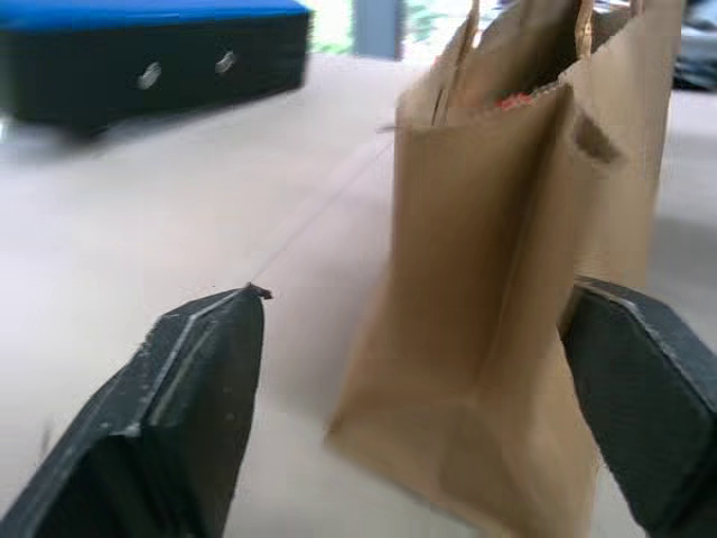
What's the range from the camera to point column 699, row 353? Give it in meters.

0.065 meters

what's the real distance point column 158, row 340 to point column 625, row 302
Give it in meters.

0.078 meters

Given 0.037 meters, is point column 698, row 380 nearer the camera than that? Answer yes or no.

no

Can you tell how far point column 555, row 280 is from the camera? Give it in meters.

0.087 meters

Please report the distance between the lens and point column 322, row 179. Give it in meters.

0.366 meters

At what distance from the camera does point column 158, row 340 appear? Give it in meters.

0.068 meters

